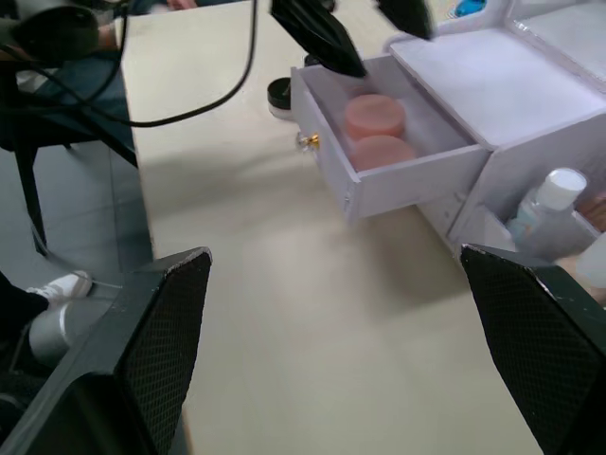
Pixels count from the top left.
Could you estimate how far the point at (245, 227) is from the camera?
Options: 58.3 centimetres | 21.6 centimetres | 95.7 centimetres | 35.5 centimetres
35.5 centimetres
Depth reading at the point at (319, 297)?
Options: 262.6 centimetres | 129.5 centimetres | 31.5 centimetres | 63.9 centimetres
31.5 centimetres
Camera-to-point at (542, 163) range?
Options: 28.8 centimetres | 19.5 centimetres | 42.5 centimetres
28.8 centimetres
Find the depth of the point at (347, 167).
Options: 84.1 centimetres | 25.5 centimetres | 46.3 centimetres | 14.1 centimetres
25.5 centimetres
